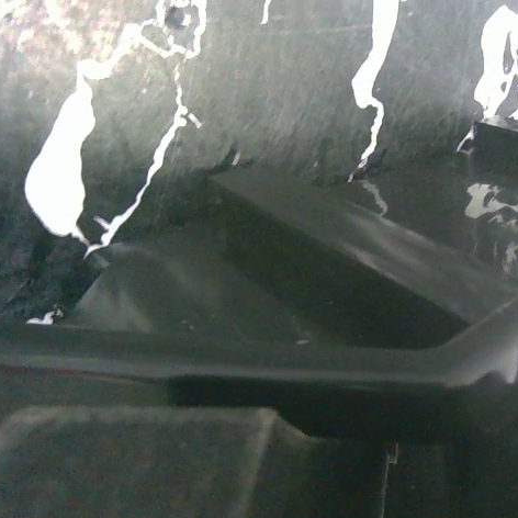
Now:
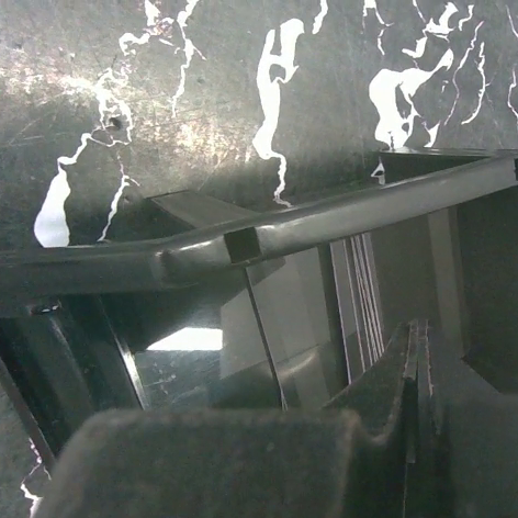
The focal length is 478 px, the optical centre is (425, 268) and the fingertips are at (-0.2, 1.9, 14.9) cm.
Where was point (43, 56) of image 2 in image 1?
out of view
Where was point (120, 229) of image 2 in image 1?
[163, 194]
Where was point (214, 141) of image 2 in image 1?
[308, 70]
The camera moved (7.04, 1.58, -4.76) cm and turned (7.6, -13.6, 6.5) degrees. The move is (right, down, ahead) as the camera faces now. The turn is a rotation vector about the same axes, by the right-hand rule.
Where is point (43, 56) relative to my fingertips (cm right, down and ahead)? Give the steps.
Match in image 1: out of view, so can't triangulate
Depth: about 13.5 cm
Right of the camera: about -11.0 cm
Down from the camera: about -6.1 cm
From the fingertips = (right, down, depth) - fingertips = (-11.0, -6.1, 13.5) - (-0.2, 1.9, 14.9) = (-10.8, -8.0, -1.4) cm
Between the fingers? no
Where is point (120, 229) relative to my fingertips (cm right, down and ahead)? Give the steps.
Match in image 1: (163, 194)
Lens distortion: small
Corrected for the turn = (163, 194) rotated by (-7.6, 13.6, -6.5) degrees = (295, 283)
Disparity in x = 295 - 120 = 175 px
Pixels from centre = 295 - 425 = -130 px
Depth = (focal length * move right - pixels from centre * move ahead) / disparity = (478 * 7.04 - (-130) * (-4.76)) / 175 = (3365.12 - 618.8) / 175 = 2746.32 / 175 = 15.7 cm
Right of the camera: about -10.2 cm
Down from the camera: about -1.3 cm
From the fingertips = (right, down, depth) - fingertips = (-10.2, -1.3, 15.7) - (-0.2, 1.9, 14.9) = (-10.0, -3.2, 0.8) cm
Between the fingers? no
